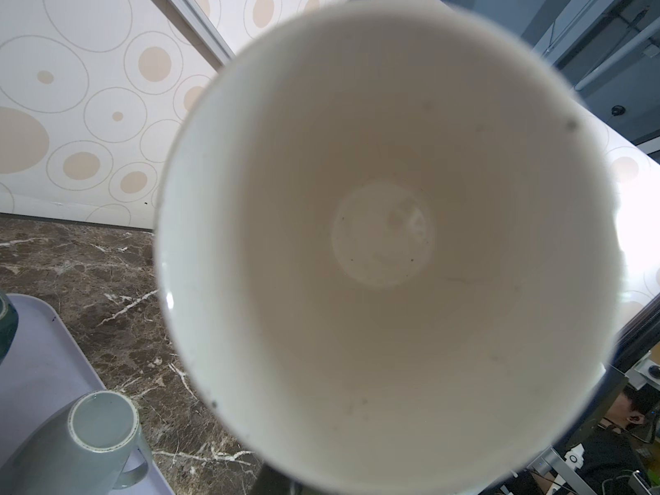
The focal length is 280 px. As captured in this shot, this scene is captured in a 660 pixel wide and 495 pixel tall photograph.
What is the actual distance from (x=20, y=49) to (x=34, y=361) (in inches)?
14.60

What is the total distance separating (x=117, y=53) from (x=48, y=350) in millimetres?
419

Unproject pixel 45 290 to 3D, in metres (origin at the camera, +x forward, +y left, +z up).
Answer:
(0.385, 0.403, -0.057)

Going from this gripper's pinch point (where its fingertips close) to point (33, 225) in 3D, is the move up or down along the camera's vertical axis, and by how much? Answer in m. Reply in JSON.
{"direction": "up", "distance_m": 0.085}

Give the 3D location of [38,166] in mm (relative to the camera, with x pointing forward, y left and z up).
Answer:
(452, 485, 127)

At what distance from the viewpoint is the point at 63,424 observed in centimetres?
20.7

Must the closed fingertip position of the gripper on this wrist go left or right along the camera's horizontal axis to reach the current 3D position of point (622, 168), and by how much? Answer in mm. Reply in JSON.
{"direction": "right", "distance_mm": 691}

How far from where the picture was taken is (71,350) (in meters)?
0.342

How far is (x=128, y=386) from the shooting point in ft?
1.217

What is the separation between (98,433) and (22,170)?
0.461m

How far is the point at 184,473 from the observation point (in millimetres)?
342

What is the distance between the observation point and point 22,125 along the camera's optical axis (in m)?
0.403

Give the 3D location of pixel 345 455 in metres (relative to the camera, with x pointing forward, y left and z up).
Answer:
(0.060, -0.003, -0.042)

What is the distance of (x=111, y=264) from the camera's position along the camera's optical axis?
516 millimetres

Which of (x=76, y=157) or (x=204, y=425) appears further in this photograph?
(x=76, y=157)

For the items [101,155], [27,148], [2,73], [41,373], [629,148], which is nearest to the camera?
[41,373]

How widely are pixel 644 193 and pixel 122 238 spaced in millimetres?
1209

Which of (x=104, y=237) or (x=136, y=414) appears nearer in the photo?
(x=136, y=414)

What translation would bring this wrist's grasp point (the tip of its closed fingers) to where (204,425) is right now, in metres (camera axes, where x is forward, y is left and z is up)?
(0.317, 0.186, -0.198)

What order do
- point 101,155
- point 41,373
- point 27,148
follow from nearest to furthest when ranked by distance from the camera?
point 41,373 < point 27,148 < point 101,155

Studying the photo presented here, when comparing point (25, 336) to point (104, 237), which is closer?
point (25, 336)

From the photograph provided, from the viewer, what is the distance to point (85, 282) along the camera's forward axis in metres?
0.445

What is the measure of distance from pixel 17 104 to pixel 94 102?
0.094m

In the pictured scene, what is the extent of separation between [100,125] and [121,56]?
119 millimetres

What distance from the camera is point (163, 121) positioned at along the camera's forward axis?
573mm

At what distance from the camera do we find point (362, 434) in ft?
0.211

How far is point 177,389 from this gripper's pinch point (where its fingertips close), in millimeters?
432
